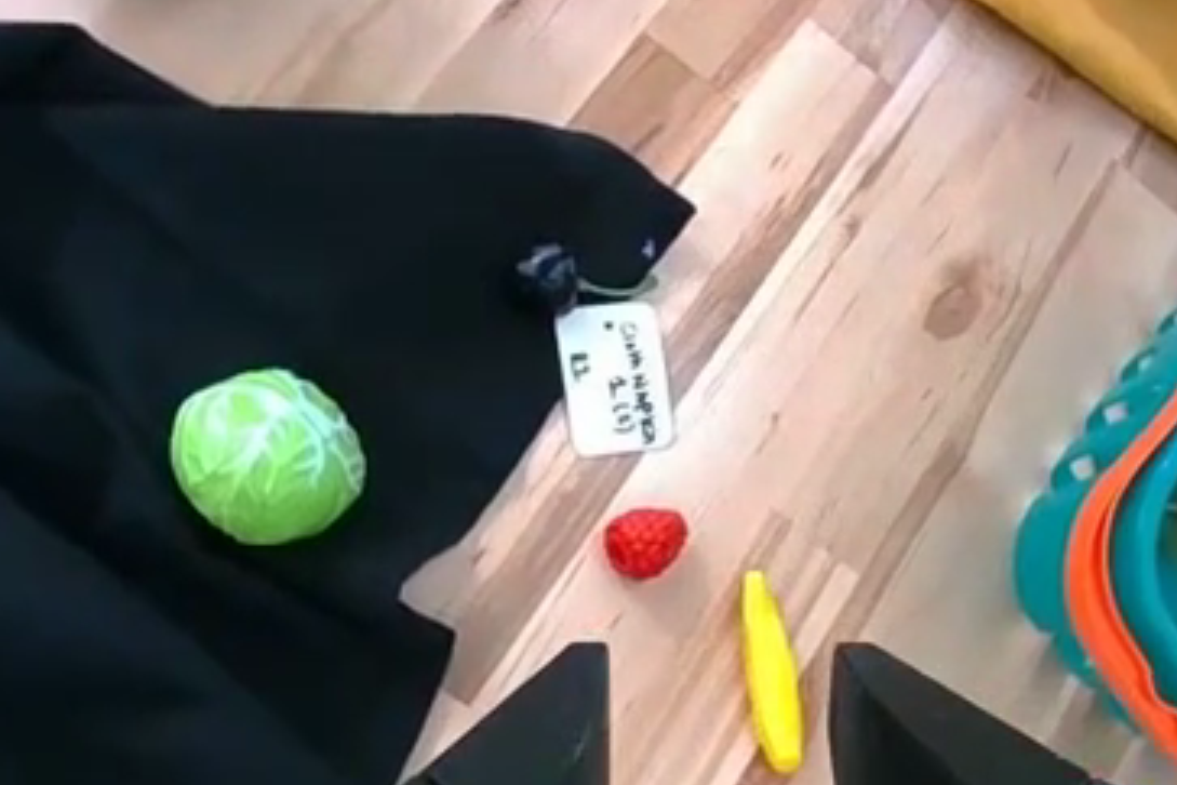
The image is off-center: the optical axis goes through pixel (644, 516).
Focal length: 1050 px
### What translation vector, in cm, points from the camera to the red berry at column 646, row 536? Axes: x right, y down, z forward.
0.2, 0.7, 33.7

### in camera coordinates (x right, y down, z forward), what is the position of the lime-green ball? use cm.
-10.0, -1.2, 28.2

### Using the camera axes x right, y down, z forward, what are the x, y, z coordinates of the white tag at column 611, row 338 in cm?
-1.0, -6.0, 35.6

